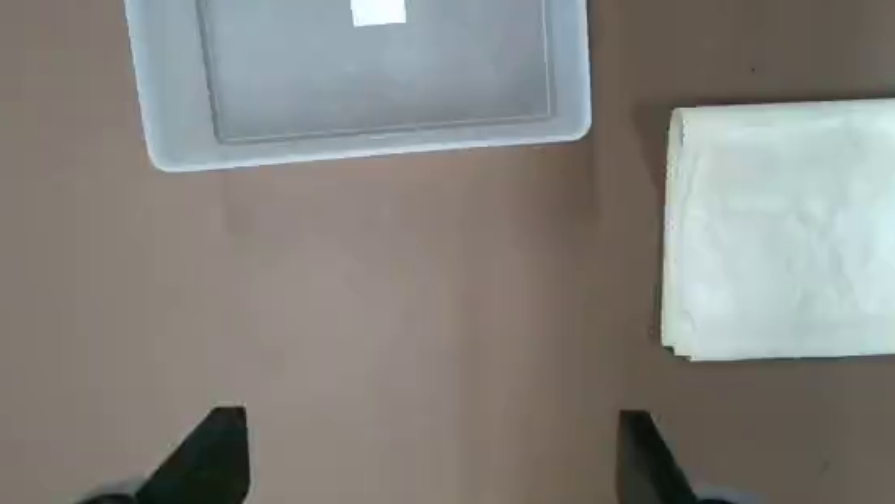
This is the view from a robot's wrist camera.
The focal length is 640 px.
- up or down in the picture so the gripper points at the box at 361,145
- up
- Sideways, where's the box at 361,145 compared to the fingertips? No need to be exact.
- left 3 inches
- how far do I still have to push forward to be even with the box at 361,145
No need to be exact.
- roughly 13 inches
